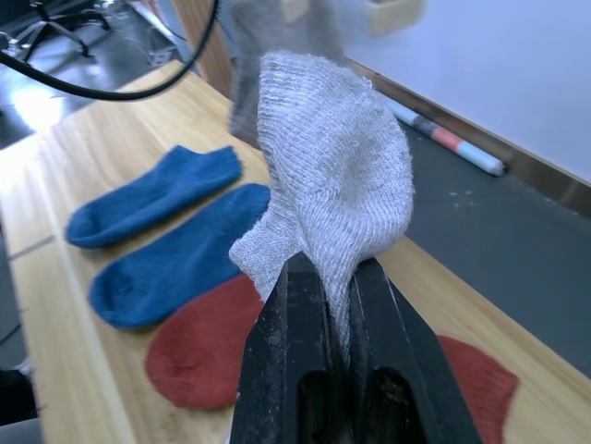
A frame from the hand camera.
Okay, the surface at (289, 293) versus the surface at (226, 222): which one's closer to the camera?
Closer: the surface at (289, 293)

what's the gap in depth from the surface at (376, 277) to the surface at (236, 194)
It's 28 cm deeper.

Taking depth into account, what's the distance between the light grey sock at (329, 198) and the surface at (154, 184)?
Around 34 cm, point to point.

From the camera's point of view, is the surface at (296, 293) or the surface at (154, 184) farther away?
That's the surface at (154, 184).

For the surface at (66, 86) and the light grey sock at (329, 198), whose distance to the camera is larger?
That would be the surface at (66, 86).

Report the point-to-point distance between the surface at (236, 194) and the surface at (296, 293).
Estimated: 29 cm.

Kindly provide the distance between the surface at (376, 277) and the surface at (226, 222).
Best guess: 27 cm.

